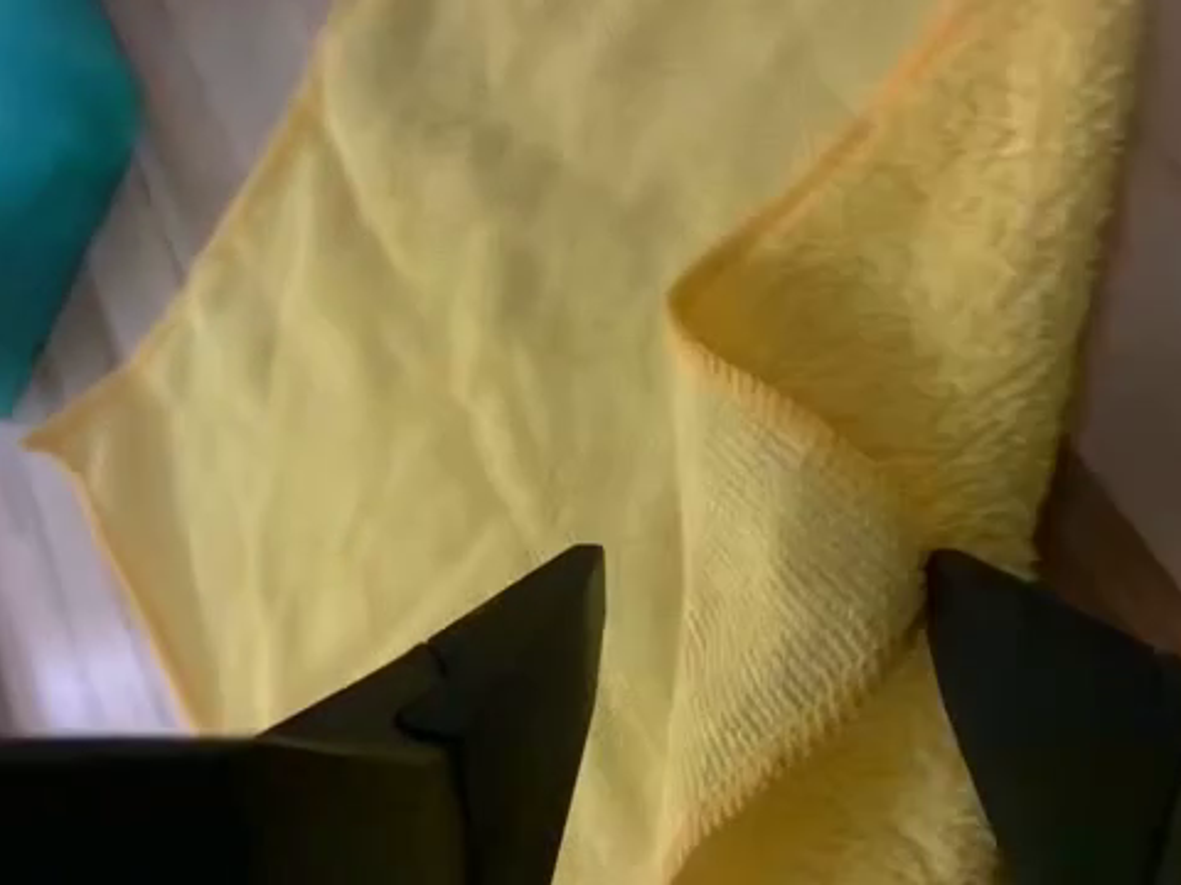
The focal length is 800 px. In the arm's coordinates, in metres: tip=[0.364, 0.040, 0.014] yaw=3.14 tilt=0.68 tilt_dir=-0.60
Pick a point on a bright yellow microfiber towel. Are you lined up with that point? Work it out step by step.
Bright yellow microfiber towel: pixel (508, 352)
Going straight down, the gripper lands at: (789, 586)
Gap right in the picture ≈ -0.078 m
Gap up in the picture ≈ 0.041 m
Picture right, in the arm's axes = (cos(yaw), sin(yaw)) = (cos(3.14), sin(3.14)) = (-1.000, 0.002)
Picture up, in the arm's axes = (-sin(yaw), cos(yaw)) = (-0.002, -1.000)
Move = gap right × picture right + gap up × picture up = -0.078 × (-1.000, 0.002) + 0.041 × (-0.002, -1.000) = (0.078, -0.041) m
Goal = tip + move = (0.364, 0.040) + (0.078, -0.041) = (0.442, -0.001) m
Length of the move = √(0.078² + (-0.041)²) = 0.088 m
Lined up (within 0.02 m)? 0.088 ≥ 0.02, so no
